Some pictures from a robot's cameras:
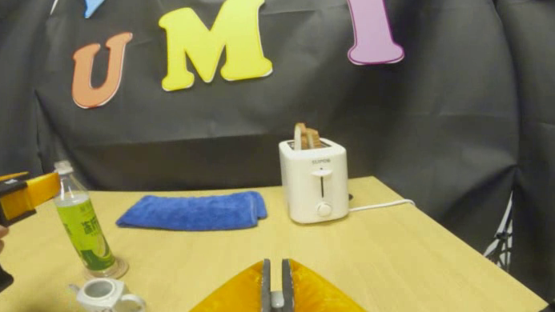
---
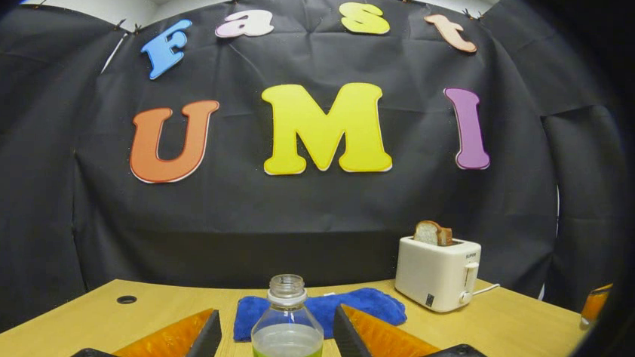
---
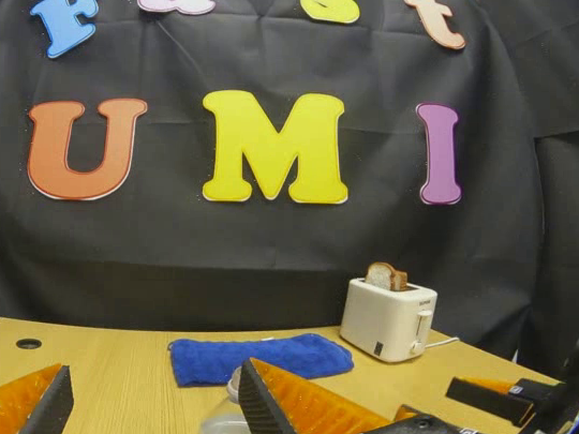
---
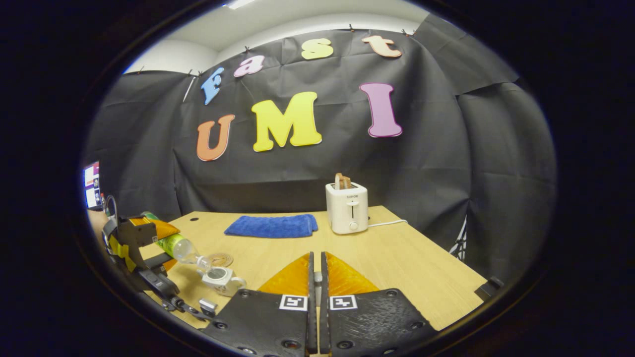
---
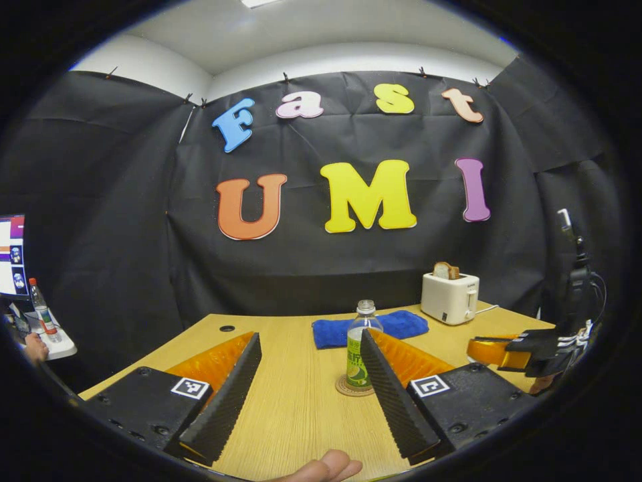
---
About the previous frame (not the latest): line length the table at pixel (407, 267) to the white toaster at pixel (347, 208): 26 cm.
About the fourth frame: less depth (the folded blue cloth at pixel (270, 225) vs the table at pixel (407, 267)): The table.
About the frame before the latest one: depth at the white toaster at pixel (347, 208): 48 cm.
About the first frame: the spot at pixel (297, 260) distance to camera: 37 cm.
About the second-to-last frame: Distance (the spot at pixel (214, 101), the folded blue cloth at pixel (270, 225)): 95 cm.
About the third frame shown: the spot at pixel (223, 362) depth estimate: 52 cm.
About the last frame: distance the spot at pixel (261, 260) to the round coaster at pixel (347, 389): 56 cm.
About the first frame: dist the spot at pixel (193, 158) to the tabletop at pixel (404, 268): 62 cm.
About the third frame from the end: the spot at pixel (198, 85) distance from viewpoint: 70 cm.
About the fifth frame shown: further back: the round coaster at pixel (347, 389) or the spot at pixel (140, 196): The spot at pixel (140, 196).
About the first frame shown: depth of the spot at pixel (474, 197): 59 cm.
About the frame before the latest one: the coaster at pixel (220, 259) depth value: 36 cm.
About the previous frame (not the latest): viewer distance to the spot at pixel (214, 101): 74 cm.
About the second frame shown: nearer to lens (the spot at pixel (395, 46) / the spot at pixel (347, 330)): The spot at pixel (347, 330).
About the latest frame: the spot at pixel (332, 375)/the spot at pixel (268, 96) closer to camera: The spot at pixel (332, 375).
